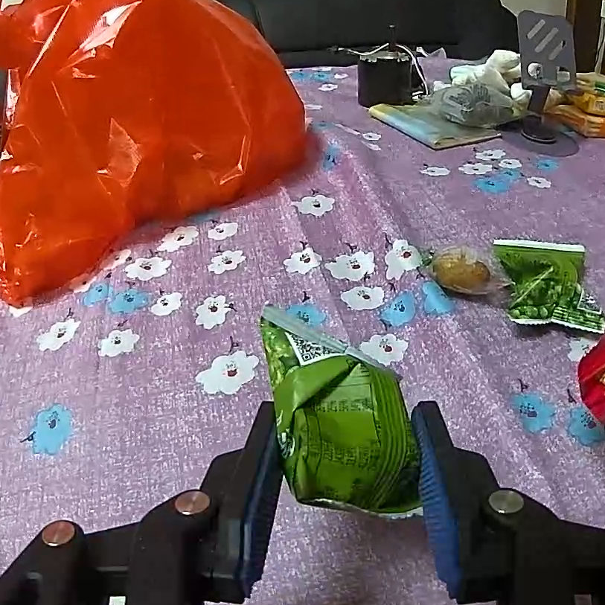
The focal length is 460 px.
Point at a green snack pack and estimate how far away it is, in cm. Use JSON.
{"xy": [341, 434], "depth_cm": 9.8}
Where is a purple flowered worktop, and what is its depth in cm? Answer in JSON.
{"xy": [173, 434], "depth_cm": 16.9}
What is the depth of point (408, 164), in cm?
34.6
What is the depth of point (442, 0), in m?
1.260
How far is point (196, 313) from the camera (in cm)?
22.0
